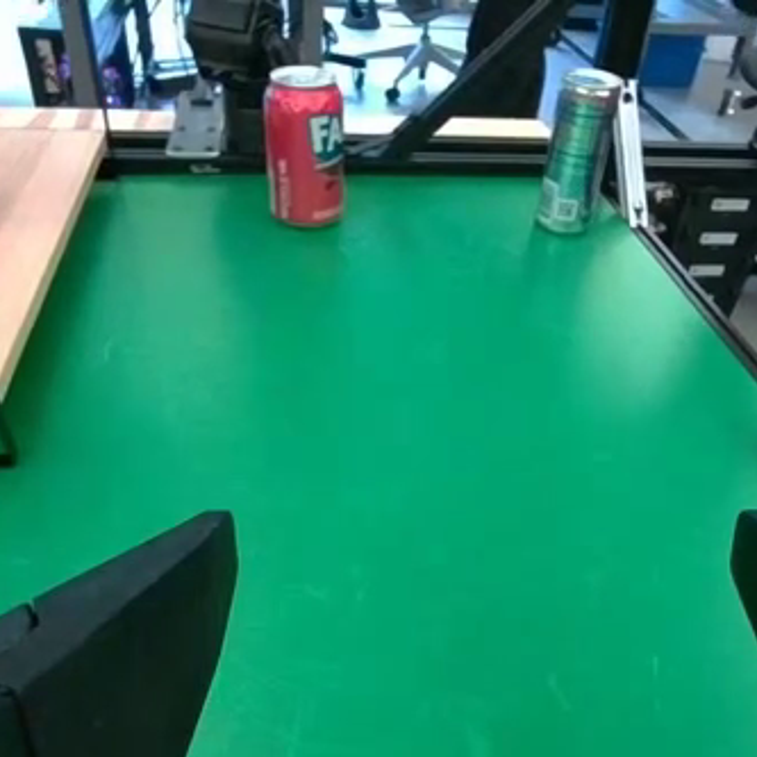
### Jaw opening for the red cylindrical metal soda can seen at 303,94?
The red cylindrical metal soda can seen at 303,94: about 6.3 centimeters.

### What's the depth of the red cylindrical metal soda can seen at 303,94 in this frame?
Estimated at 58.6 centimeters.

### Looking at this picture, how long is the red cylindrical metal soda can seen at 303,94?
It measures roughly 12.9 centimeters.

